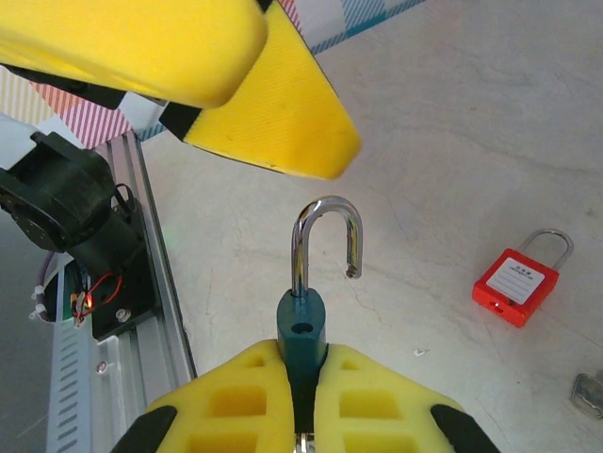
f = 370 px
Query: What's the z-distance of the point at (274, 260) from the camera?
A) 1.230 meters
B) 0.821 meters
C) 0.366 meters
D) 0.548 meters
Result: C)
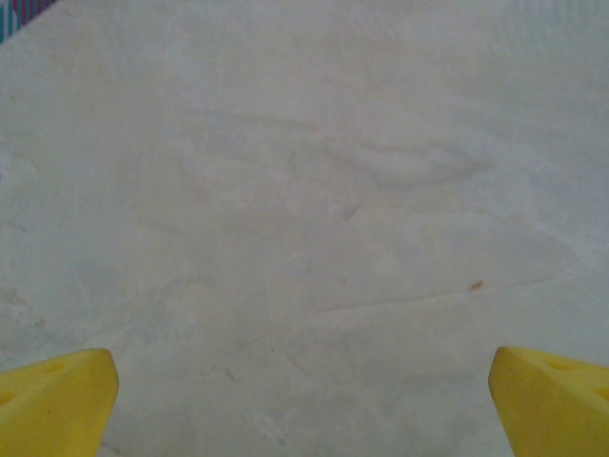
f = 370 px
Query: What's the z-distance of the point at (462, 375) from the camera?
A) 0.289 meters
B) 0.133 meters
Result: B)
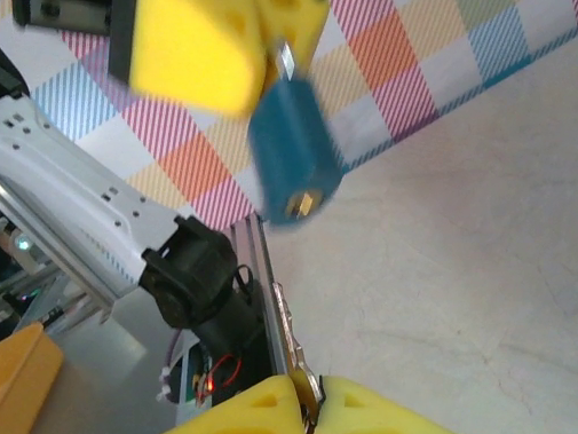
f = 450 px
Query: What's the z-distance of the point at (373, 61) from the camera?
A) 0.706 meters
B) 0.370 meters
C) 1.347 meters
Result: A)
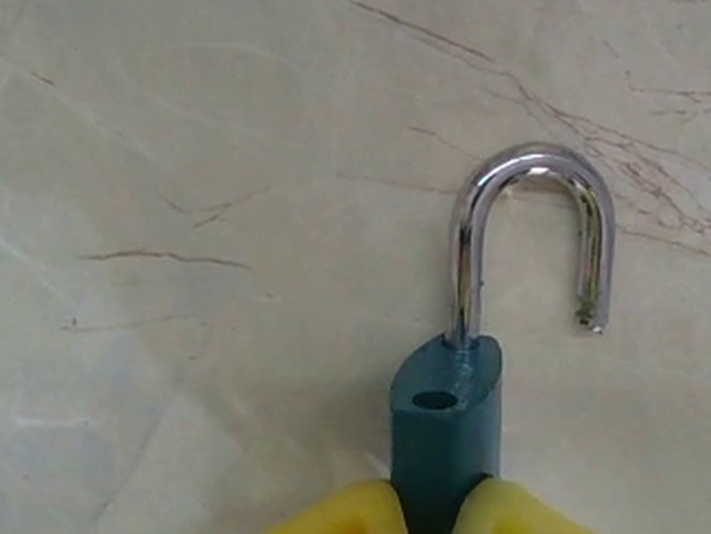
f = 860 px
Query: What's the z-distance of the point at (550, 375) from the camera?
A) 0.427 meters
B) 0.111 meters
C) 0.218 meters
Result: B)
